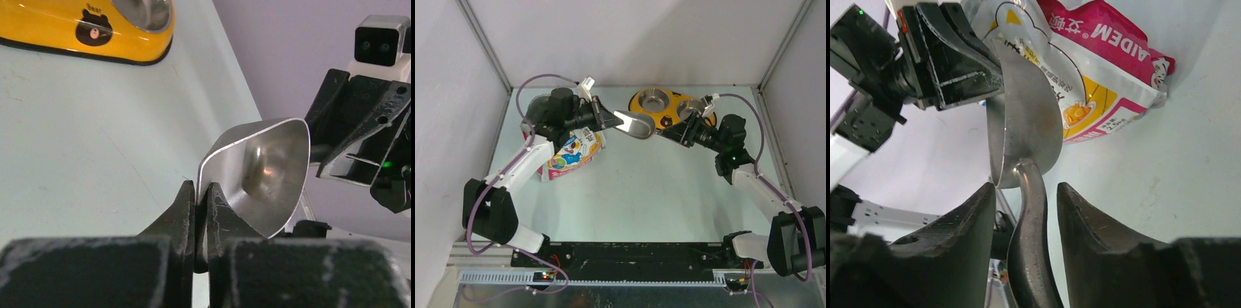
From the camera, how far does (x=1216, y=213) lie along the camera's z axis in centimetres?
30.9

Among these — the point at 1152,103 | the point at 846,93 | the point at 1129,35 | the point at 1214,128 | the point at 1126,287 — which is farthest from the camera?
the point at 846,93

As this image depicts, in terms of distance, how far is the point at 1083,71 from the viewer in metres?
0.359

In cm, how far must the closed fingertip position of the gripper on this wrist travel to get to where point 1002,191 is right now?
66.8

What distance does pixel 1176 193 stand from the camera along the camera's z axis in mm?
356

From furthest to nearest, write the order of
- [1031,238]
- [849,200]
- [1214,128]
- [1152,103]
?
[849,200]
[1152,103]
[1214,128]
[1031,238]

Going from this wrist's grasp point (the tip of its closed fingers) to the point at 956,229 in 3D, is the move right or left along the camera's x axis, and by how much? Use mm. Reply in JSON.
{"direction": "left", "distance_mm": 19}

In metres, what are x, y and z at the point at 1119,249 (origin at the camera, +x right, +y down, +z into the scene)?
(0.019, 0.022, 0.063)

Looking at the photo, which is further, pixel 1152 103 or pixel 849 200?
pixel 849 200

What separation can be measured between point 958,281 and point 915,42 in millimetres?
247

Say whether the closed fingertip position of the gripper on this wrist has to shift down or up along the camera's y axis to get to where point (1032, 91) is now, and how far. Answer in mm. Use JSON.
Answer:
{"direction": "up", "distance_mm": 61}

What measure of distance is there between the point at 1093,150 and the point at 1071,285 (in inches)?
17.24

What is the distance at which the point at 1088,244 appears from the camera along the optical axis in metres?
0.072

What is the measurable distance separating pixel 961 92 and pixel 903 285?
0.243 meters

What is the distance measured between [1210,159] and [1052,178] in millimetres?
326

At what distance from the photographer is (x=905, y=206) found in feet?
2.830

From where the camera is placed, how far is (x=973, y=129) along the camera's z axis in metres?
0.833

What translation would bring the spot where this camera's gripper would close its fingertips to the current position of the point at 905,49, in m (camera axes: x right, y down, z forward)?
(-0.121, -0.119, 0.114)

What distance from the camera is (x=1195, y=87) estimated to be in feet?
1.255

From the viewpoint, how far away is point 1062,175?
57.9cm

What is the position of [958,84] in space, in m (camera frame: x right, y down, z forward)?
(-0.075, -0.068, 0.268)

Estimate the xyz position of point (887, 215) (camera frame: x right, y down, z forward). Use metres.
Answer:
(-0.286, 0.118, 0.521)

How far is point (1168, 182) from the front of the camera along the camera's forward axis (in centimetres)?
37.1

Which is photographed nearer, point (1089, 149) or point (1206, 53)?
point (1206, 53)

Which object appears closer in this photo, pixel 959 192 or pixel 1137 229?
pixel 1137 229

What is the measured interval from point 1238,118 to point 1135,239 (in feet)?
1.078

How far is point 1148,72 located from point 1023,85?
264mm
